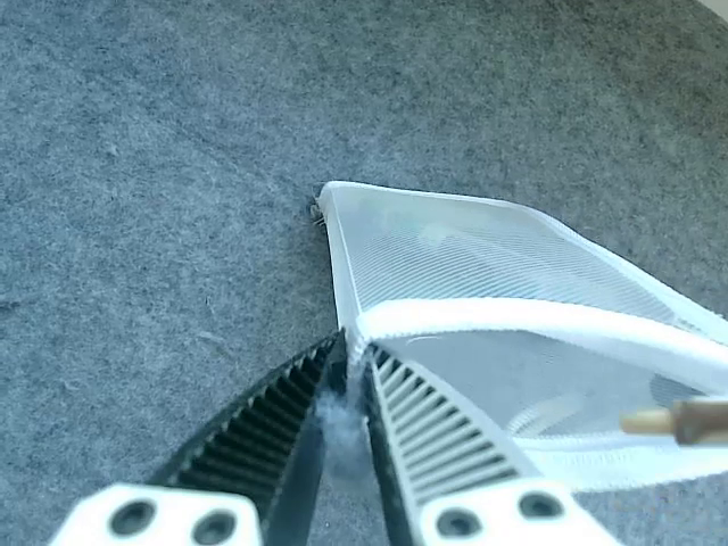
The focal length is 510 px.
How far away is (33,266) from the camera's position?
270mm

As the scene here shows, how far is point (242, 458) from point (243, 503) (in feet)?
0.05

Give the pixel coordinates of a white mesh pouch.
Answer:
[488,262]

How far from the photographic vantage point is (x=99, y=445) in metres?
0.27

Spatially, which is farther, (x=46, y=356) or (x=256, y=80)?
(x=256, y=80)

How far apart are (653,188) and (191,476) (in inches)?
13.36

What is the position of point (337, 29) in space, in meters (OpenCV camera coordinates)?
(-0.016, -0.146, 0.311)

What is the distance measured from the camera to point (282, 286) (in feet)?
0.95

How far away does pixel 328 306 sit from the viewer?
291 mm

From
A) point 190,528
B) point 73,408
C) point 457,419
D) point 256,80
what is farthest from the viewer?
point 256,80

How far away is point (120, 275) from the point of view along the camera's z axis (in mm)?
276

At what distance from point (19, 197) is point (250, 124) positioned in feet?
0.42

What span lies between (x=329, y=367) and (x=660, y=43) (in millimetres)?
355

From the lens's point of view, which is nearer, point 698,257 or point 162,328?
point 162,328

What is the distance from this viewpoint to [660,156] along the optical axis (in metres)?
0.34

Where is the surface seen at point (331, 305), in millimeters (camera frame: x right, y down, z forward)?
(-18, 19, 292)

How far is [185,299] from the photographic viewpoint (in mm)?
280

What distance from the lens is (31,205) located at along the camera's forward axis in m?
0.27
